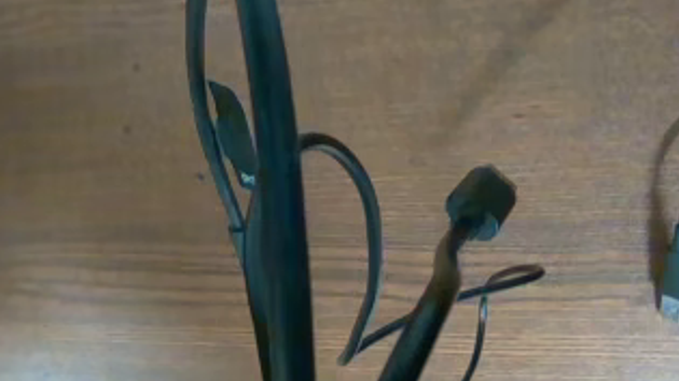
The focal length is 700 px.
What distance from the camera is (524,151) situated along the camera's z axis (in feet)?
1.21

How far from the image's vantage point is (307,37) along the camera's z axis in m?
0.39

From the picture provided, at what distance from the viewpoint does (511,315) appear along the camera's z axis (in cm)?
37.1

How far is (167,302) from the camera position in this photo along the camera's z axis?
1.382ft

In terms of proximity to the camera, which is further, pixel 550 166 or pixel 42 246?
pixel 42 246

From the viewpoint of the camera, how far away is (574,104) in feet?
1.18

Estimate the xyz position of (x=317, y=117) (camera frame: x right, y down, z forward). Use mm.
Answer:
(-12, -40, 394)

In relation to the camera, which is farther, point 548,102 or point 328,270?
point 328,270

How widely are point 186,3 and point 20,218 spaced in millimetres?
178

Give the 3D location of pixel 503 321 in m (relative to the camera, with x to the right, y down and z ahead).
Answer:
(0.087, 0.070, 0.372)

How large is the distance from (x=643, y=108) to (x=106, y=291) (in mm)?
323

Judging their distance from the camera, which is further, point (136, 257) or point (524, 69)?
point (136, 257)

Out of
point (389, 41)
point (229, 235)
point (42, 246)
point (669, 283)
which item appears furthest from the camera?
point (42, 246)

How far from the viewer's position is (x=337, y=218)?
0.39m

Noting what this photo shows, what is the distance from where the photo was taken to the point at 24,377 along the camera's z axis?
17.68 inches

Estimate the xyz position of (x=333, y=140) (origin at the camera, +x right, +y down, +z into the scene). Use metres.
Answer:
(-0.004, -0.027, 0.389)

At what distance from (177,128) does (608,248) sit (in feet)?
0.81

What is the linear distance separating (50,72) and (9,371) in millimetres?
200

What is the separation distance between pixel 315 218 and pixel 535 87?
0.448 feet

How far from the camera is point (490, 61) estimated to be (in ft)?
1.21

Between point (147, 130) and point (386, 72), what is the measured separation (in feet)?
0.49

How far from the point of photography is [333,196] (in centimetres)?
39.3

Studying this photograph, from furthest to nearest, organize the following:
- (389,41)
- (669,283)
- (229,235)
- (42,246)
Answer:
(42,246) → (229,235) → (389,41) → (669,283)
